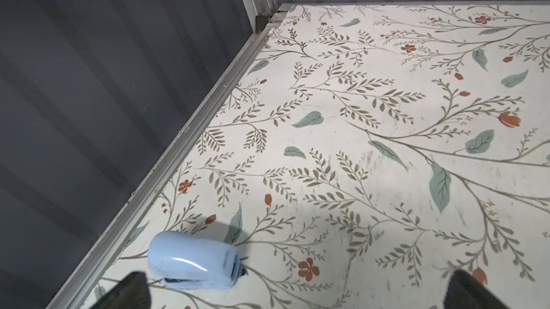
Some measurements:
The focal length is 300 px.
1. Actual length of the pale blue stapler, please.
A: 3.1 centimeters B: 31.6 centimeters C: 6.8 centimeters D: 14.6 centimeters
C: 6.8 centimeters
